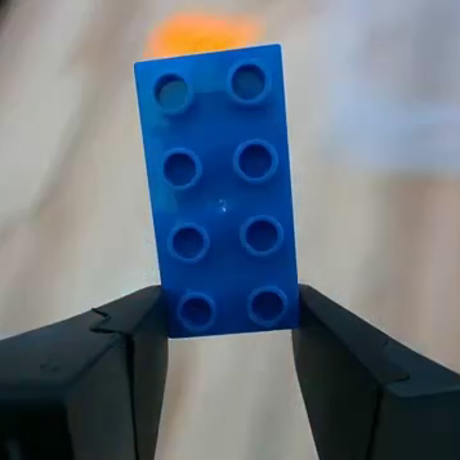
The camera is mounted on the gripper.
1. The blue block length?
around 0.065 m
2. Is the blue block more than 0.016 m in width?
yep
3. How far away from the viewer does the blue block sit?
around 0.094 m
